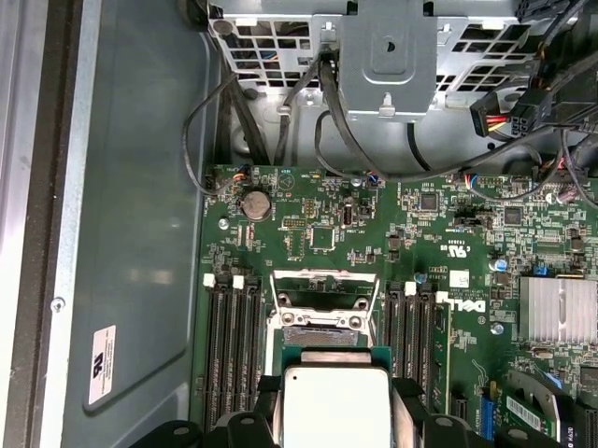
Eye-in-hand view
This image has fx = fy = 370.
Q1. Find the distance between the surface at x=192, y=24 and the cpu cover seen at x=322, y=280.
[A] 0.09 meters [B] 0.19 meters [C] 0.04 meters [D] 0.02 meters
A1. [B] 0.19 meters

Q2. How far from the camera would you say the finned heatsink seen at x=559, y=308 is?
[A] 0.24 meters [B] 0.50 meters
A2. [A] 0.24 meters

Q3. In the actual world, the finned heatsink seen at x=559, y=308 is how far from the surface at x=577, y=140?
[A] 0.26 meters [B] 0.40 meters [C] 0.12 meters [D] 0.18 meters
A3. [C] 0.12 meters

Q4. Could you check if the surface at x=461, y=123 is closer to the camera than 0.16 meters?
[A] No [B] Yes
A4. [A] No

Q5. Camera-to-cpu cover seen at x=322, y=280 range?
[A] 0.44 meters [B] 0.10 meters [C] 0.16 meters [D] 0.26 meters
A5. [D] 0.26 meters

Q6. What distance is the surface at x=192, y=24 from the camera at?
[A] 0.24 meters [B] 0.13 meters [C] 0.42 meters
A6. [A] 0.24 meters

